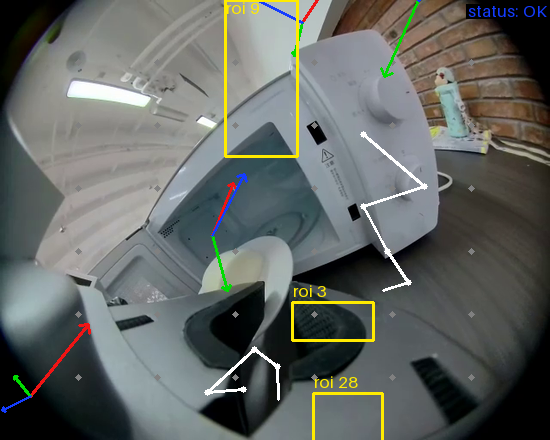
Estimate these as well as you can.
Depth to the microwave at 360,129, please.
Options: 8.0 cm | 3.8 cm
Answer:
8.0 cm
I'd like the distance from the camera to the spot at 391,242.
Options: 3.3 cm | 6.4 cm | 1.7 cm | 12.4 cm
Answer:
12.4 cm
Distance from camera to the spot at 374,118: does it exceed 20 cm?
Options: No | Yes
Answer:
No
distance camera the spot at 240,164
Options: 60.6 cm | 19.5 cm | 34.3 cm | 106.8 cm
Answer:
34.3 cm
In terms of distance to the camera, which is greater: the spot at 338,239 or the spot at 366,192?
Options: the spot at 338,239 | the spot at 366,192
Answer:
the spot at 338,239
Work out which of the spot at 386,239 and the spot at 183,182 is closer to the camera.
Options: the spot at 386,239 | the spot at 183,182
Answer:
the spot at 386,239
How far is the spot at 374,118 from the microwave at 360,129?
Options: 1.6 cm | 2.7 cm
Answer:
1.6 cm
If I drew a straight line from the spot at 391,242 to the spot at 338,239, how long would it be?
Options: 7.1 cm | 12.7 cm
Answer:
7.1 cm
